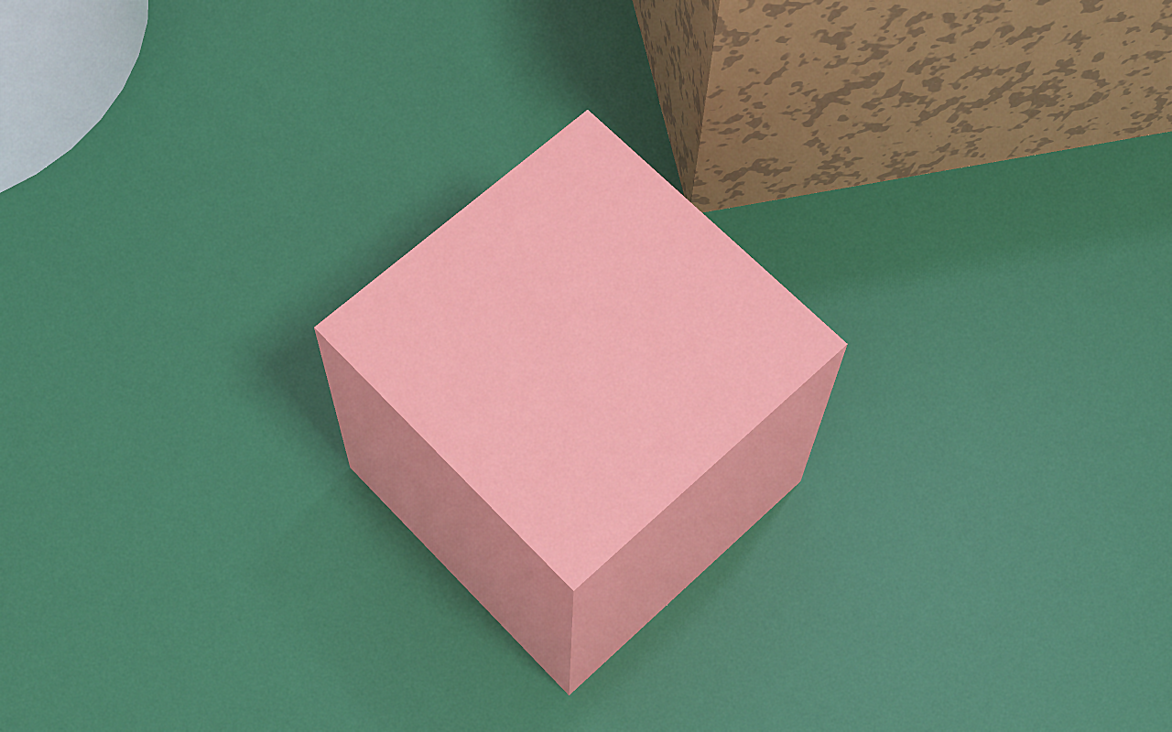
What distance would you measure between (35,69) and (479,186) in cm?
7.4

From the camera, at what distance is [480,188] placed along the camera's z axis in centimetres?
31.4

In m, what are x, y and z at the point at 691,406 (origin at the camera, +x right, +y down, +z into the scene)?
(0.014, 0.005, 0.243)

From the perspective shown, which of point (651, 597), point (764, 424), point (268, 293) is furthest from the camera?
point (268, 293)

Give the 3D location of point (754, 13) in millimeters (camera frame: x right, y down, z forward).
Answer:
(24, -50, 263)

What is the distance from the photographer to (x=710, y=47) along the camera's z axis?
0.271 metres

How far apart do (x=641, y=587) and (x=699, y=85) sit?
0.256ft

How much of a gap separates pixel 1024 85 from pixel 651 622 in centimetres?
10.4

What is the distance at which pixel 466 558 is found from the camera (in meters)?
0.269

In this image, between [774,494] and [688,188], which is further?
[688,188]

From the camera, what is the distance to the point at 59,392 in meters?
0.297

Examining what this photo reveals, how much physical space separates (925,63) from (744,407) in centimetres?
7.3

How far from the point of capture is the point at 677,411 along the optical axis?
0.243 m

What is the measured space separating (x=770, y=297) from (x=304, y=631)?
8.9cm

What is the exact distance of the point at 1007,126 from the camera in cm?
30.8

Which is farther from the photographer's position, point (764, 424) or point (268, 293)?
point (268, 293)

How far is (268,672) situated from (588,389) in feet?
0.239

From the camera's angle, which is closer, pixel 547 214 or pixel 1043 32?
pixel 547 214

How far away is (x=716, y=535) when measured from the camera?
0.899ft

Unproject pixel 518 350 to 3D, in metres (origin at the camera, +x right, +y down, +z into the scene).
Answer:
(-0.009, -0.002, 0.246)

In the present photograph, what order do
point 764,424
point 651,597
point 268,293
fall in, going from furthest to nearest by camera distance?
1. point 268,293
2. point 651,597
3. point 764,424

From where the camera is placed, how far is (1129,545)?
28.9cm

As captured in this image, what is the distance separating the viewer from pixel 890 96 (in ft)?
0.956
